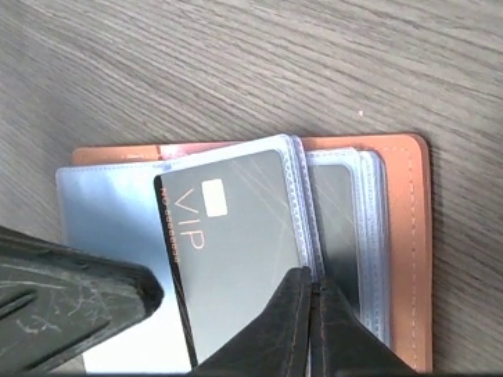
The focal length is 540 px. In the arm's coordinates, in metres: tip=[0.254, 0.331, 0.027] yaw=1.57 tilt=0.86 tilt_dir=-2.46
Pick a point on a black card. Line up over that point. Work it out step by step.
Black card: at (230, 223)
Going straight down, the gripper lands at: (339, 271)
Gap right in the image ~ -0.031 m
Gap up in the image ~ 0.013 m
Image right, in the arm's axes = (cos(yaw), sin(yaw)) = (cos(1.57), sin(1.57)) = (0.001, 1.000)
Image up, in the arm's axes = (-sin(yaw), cos(yaw)) = (-1.000, 0.001)
Move = gap right * image right + gap up * image up = -0.031 * (0.001, 1.000) + 0.013 * (-1.000, 0.001) = (-0.013, -0.031) m
New position = tip + move = (0.254, 0.331) + (-0.013, -0.031) = (0.241, 0.300) m
Length of the move = sqrt((-0.013)**2 + (-0.031)**2) = 0.034 m
Lined up before the move (within 0.02 m)? 0.034 >= 0.02, so no
